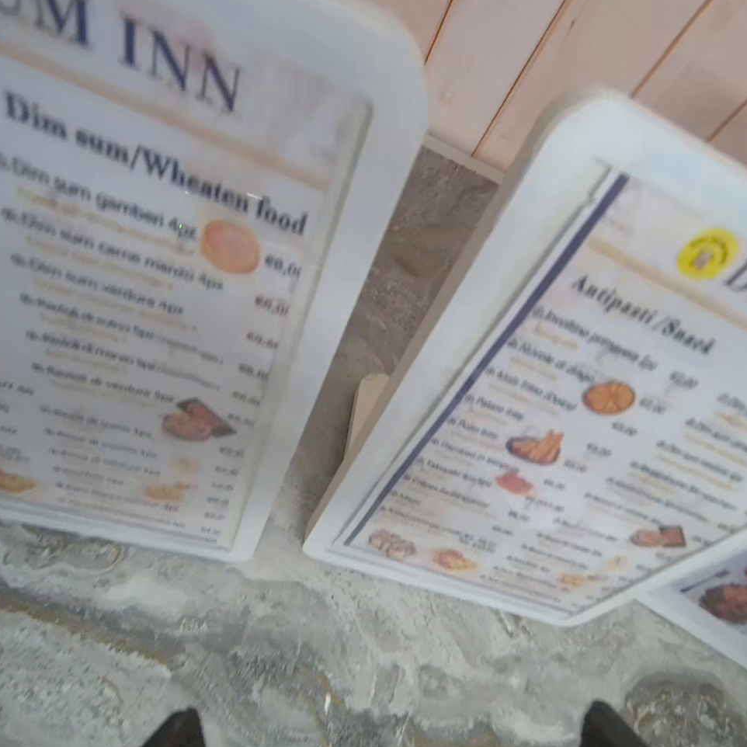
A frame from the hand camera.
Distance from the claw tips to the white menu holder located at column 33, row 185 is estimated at 12.6 centimeters.
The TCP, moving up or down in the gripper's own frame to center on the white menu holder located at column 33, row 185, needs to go 8.2 centimeters up.
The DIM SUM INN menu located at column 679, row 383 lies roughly 12.3 centimeters from the fingertips.
